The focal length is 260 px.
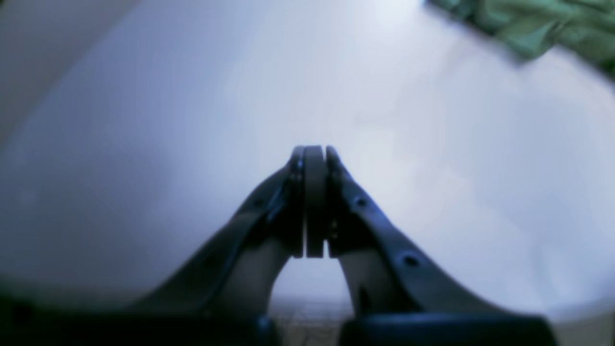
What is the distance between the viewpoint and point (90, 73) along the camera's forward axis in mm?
268

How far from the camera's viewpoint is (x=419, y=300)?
0.169 feet

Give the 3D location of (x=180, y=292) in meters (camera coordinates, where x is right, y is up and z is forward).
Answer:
(-0.028, -0.024, 0.054)

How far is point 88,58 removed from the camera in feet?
0.902

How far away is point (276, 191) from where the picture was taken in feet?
0.298

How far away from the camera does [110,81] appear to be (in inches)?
10.40

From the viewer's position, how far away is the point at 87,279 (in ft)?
0.651

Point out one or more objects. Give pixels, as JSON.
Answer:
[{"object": "bare table", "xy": [192, 120]}, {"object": "t-shirt", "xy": [537, 23]}]

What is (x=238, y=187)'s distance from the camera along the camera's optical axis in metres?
0.222

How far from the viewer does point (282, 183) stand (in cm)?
9.5
